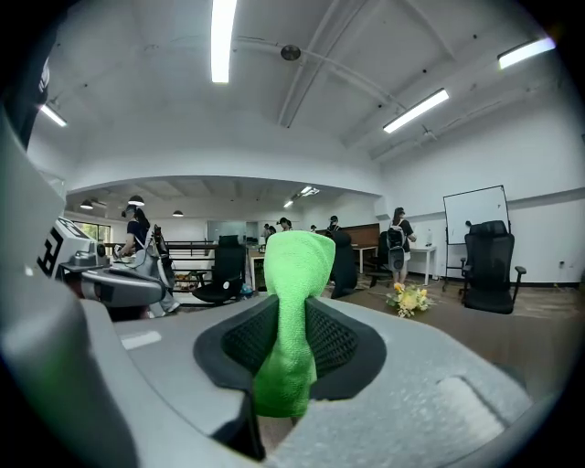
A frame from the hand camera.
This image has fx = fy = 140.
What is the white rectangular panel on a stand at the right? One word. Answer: Whiteboard
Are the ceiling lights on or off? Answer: On
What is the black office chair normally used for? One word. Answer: Sitting
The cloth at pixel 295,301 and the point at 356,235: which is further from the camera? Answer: point at 356,235
